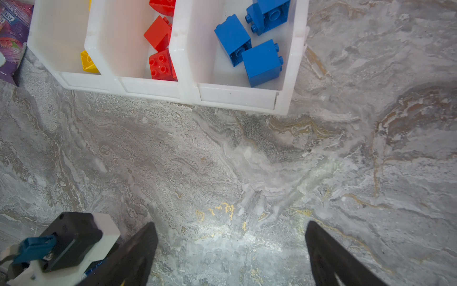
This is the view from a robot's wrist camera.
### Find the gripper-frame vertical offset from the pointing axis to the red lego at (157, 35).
up: 4.3 in

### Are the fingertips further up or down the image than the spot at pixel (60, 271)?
up

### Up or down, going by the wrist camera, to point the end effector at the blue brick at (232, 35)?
up

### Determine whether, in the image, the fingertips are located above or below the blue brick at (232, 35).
below

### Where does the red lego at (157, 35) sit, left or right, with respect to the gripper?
left

